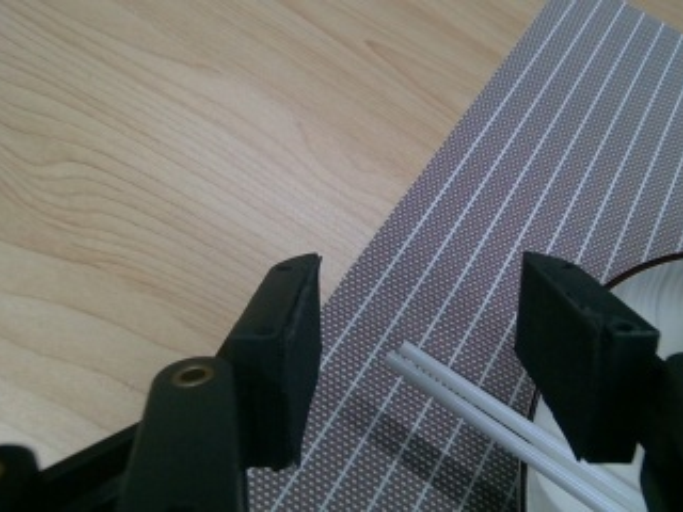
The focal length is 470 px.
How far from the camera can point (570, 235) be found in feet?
0.630

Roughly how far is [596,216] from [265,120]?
0.152 metres

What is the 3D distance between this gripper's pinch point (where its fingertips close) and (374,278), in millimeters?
67

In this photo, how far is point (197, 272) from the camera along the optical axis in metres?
0.174

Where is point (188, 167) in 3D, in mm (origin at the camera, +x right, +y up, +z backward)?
(-61, 36, -192)

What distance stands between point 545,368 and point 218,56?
7.76 inches

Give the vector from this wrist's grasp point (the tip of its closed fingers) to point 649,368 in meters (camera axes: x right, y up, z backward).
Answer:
(0.027, -0.010, 0.046)

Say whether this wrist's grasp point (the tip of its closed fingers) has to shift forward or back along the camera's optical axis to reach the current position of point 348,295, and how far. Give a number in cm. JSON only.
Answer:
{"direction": "forward", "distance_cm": 6.3}

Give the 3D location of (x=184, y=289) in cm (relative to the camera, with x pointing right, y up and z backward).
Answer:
(-5.6, -1.2, -17.2)

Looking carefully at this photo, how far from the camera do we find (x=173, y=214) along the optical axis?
0.601ft

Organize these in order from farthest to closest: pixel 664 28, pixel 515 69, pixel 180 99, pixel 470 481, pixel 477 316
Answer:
pixel 664 28 > pixel 515 69 > pixel 180 99 > pixel 477 316 > pixel 470 481

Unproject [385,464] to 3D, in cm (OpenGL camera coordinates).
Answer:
(1.5, -6.9, -15.2)

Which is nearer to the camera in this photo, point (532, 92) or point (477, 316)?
point (477, 316)

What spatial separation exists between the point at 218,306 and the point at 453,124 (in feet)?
0.428

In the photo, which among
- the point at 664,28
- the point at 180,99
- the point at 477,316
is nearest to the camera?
the point at 477,316

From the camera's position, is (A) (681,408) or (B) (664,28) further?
(B) (664,28)

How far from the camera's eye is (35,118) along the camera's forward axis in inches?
7.71

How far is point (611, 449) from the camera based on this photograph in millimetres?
70

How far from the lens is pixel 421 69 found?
223 millimetres

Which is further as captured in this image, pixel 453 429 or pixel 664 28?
pixel 664 28

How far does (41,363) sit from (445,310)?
5.44 inches

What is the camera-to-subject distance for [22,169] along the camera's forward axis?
18.6 centimetres

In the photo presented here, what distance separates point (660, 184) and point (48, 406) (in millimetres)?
262

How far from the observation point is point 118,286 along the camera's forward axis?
170mm

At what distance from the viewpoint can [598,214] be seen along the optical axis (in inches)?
7.78

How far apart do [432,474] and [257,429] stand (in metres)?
0.100

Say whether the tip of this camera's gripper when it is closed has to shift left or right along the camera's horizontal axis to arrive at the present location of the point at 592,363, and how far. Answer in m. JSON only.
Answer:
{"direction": "right", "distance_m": 0.020}
